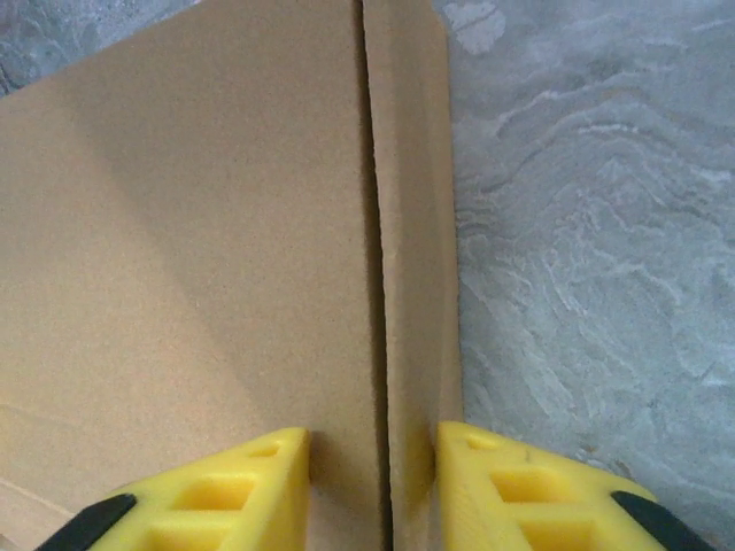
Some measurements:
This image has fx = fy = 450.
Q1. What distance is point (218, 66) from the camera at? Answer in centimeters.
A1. 10.1

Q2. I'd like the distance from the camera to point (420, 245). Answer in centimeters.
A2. 9.4

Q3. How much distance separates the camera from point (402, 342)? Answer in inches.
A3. 3.4

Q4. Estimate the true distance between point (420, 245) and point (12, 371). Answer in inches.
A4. 6.0

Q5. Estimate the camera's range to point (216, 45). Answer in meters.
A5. 0.101

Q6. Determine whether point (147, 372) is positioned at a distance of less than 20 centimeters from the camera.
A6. Yep.

